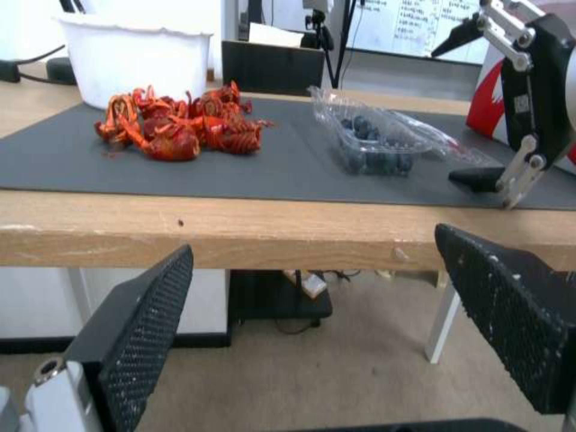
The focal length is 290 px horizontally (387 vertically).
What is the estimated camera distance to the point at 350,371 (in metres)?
1.092

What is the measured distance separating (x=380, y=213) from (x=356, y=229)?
0.037m

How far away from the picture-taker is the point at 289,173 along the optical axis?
0.999 ft

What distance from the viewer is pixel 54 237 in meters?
0.198

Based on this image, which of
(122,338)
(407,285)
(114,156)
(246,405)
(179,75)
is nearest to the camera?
(122,338)

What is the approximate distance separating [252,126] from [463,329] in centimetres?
137.2

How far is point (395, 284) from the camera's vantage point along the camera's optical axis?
1510 mm

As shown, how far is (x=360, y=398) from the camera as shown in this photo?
1015 millimetres

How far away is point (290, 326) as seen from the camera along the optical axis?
1.231 meters

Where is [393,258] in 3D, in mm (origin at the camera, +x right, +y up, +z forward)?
(83, -24, 227)

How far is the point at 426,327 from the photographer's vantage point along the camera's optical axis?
4.236 ft

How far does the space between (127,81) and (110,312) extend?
403 mm

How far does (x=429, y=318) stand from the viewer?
1.340 meters

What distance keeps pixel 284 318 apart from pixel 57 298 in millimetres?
821

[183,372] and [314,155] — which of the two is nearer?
[314,155]

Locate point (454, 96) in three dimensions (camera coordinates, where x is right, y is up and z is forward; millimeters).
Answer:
(1777, 969, 3071)

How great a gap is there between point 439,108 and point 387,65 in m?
2.457

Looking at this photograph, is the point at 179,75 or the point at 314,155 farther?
the point at 179,75

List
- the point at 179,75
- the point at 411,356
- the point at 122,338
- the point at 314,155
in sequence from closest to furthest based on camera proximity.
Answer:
the point at 122,338, the point at 314,155, the point at 179,75, the point at 411,356

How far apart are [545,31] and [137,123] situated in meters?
0.396

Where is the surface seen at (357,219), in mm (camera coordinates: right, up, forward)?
(59, -1, 243)

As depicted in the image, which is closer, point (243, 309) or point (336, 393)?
point (336, 393)

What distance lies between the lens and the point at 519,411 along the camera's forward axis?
1.035 m
